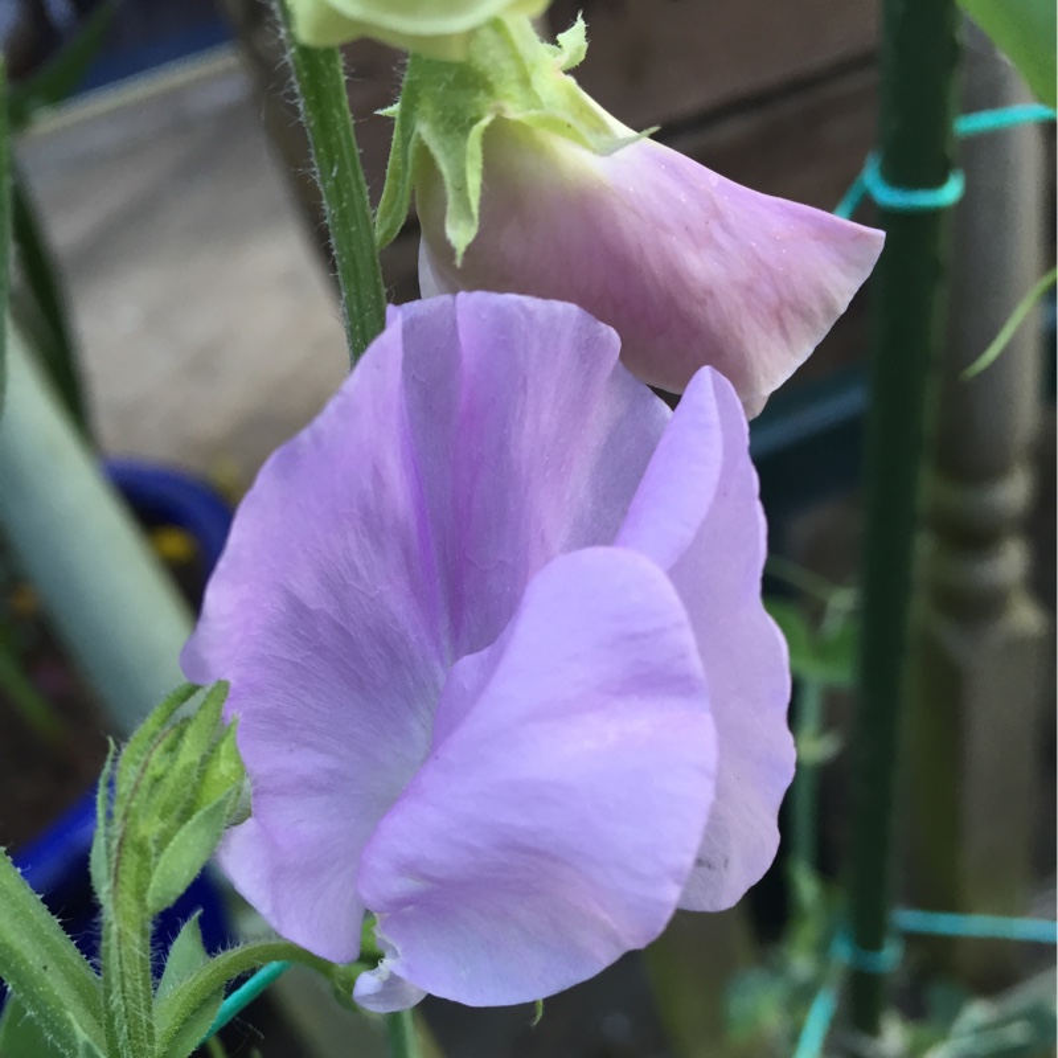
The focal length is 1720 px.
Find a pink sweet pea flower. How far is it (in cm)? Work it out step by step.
Position in the image: (500, 659)
Edges: (474, 1003), (527, 299)
Size in pixels = √((527 - 474)² + (1003 - 299)²) = 706 px
Physical size ≈ 4.5 cm
Depth = focal length × physical size / size in pixels = 1720 × 4.5 / 706 = 11.0 cm
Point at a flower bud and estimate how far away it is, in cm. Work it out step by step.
Position in the image: (650, 253)
Edges: (415, 189), (844, 308)
Size in pixels = √((844 - 415)² + (308 - 189)²) = 445 px
Physical size ≈ 3.0 cm
Depth = focal length × physical size / size in pixels = 1720 × 3.0 / 445 = 11.6 cm
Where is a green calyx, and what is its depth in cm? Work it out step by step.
Position in the image: (474, 105)
Edges: (376, 218), (585, 46)
Size in pixels = √((585 - 376)² + (218 - 46)²) = 271 px
Physical size ≈ 1.8 cm
Depth = focal length × physical size / size in pixels = 1720 × 1.8 / 271 = 11.4 cm
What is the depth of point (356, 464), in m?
0.11
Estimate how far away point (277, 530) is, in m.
0.11
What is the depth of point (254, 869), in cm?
11.3
